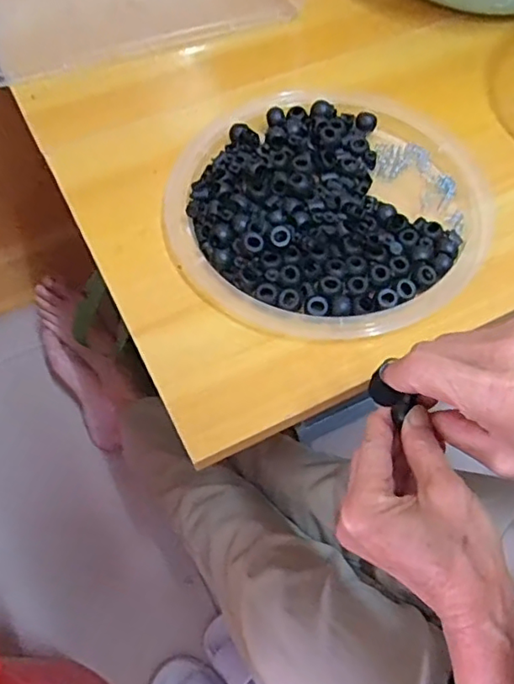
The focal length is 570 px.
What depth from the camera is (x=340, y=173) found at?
0.457 meters

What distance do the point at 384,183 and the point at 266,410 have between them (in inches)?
8.59

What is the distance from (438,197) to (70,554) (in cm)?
74.4

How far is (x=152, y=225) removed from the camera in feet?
1.475

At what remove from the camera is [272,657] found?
0.435 meters

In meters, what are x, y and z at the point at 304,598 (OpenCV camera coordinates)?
(0.041, 0.218, 0.449)

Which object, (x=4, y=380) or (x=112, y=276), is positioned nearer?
(x=112, y=276)

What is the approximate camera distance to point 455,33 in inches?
21.75

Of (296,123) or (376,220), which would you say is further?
(296,123)

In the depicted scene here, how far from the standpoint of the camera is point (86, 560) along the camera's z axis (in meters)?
0.862

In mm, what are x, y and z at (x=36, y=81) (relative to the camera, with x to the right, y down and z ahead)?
(-182, -213, 532)

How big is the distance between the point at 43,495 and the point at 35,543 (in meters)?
0.085

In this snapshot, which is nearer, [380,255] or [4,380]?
[380,255]

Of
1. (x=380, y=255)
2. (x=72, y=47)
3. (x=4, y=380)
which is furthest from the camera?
(x=4, y=380)

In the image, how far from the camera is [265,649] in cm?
44.1

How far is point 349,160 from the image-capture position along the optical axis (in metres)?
0.462

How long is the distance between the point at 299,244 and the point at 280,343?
76mm

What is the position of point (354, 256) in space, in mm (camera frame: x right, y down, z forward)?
(72, -57, 410)

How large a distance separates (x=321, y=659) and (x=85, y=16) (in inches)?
24.01

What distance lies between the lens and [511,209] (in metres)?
0.445

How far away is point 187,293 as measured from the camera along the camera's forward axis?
16.47 inches

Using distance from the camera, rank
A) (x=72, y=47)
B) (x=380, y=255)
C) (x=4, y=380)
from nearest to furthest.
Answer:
(x=380, y=255)
(x=72, y=47)
(x=4, y=380)

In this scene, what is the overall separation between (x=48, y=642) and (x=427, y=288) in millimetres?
692
